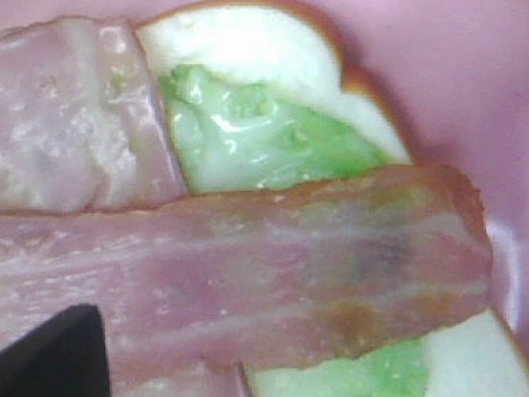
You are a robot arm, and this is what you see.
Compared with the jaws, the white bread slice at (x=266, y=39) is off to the left.
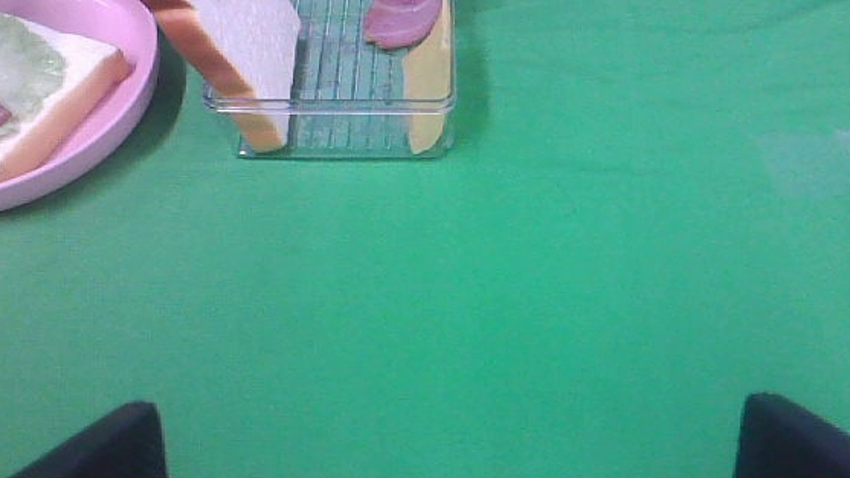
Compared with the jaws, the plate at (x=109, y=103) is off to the left.
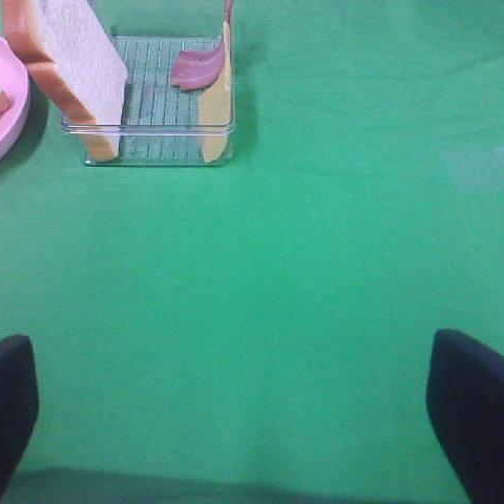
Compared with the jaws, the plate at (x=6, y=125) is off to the left.
